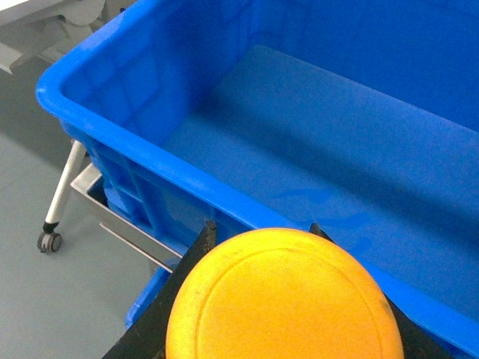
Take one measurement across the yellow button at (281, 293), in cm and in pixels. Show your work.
Physical size ≈ 3.8 cm
Edges: (178, 293), (383, 293)
Apparent size = 383 - 178 = 205 px
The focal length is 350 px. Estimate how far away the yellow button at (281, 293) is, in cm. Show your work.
Depth = focal length · physical size / apparent size = 350 · 3.8 / 205 = 6.5 cm
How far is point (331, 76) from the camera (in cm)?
46.0
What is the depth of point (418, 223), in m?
0.36
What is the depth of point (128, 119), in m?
0.31
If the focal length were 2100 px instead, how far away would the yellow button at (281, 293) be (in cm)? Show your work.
Depth = focal length · physical size / apparent size = 2100 · 3.8 / 205 = 38.9 cm
